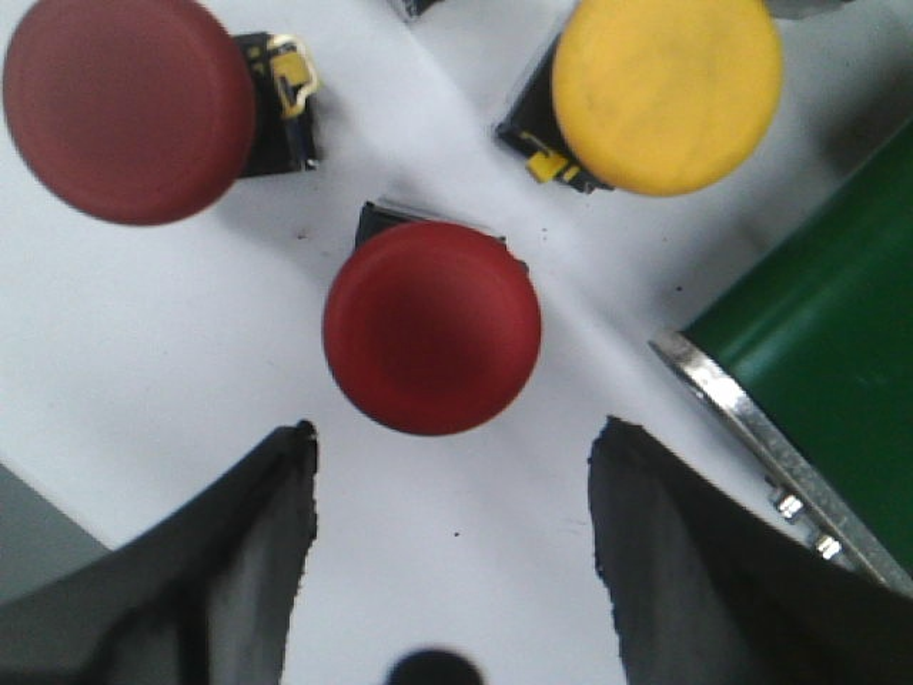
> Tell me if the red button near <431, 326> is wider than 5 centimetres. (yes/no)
No
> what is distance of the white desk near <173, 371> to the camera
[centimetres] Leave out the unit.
19.4
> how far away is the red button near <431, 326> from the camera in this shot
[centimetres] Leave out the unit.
12.0
